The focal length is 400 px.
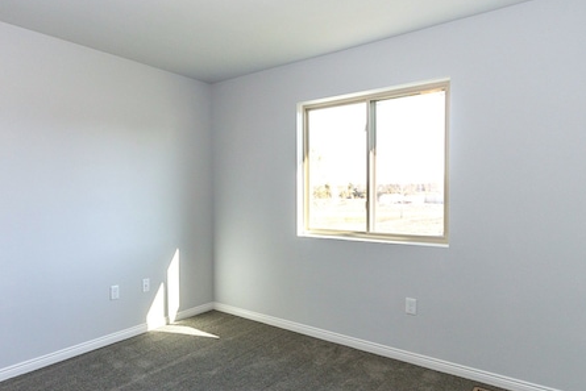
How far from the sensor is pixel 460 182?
2.95m

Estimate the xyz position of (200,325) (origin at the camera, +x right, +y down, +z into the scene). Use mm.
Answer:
(-937, 1317, 3882)

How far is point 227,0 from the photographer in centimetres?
252

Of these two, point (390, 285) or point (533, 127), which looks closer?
point (533, 127)

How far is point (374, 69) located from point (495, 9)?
2.91 feet

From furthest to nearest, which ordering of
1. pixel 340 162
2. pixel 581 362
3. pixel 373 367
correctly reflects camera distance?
pixel 340 162 > pixel 373 367 > pixel 581 362

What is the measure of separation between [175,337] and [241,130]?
85.2 inches

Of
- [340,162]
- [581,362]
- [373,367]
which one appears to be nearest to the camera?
[581,362]

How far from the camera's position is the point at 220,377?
2.80m

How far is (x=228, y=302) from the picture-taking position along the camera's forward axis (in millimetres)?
4324

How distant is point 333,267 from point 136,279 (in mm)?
1854

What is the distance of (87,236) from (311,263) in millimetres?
1991

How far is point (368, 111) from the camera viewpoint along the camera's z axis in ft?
11.5

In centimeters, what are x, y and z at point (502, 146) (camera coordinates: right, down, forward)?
(140, -32, 279)

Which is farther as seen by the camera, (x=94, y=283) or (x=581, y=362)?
(x=94, y=283)

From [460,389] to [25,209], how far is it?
335 centimetres

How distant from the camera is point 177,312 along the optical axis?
4.03 metres

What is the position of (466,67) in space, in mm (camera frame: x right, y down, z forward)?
(1209, -892, 2915)

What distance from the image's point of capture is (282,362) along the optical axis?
308 cm

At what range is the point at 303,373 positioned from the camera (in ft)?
9.54

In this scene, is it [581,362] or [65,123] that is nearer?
[581,362]

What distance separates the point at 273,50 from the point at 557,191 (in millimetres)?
2345

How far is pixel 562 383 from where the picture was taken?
2.58 metres
